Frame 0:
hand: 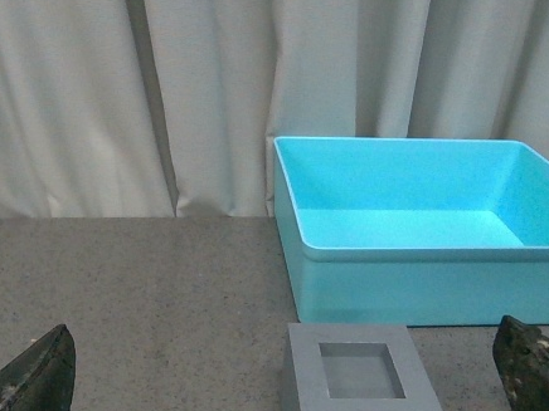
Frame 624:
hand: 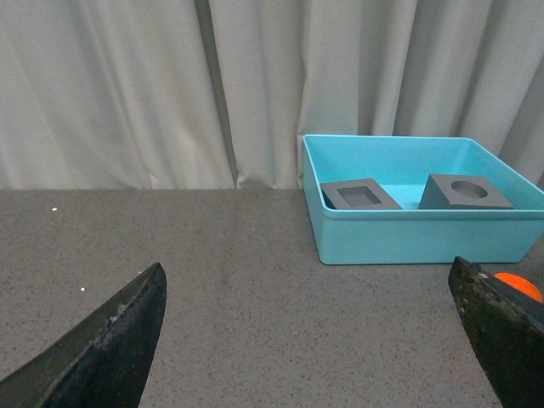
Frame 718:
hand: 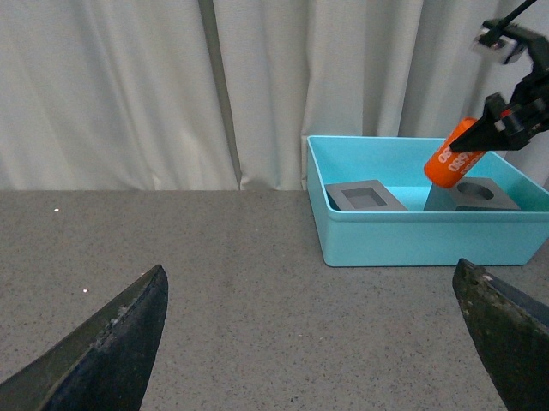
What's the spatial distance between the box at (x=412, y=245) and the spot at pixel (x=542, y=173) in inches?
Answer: 15.4 in.
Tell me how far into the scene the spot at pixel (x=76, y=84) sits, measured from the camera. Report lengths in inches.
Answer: 20.8 in.
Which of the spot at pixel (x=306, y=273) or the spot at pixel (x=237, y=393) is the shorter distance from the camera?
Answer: The spot at pixel (x=237, y=393).
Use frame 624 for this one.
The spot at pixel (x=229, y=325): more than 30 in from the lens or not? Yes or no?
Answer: No.
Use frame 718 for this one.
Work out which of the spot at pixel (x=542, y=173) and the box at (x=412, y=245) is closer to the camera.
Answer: The box at (x=412, y=245).
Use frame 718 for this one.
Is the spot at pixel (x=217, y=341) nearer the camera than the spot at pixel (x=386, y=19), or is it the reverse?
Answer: The spot at pixel (x=217, y=341).
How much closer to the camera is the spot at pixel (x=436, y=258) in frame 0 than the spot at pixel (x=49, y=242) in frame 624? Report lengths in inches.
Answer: 2.7 in.
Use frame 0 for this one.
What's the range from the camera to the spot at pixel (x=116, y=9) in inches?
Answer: 20.3 in.
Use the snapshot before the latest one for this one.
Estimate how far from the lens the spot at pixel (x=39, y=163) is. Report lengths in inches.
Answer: 23.9 in.
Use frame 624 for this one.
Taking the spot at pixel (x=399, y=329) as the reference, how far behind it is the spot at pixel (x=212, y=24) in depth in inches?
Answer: 3.7 in.
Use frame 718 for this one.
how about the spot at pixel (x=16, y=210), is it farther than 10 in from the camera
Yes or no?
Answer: Yes.
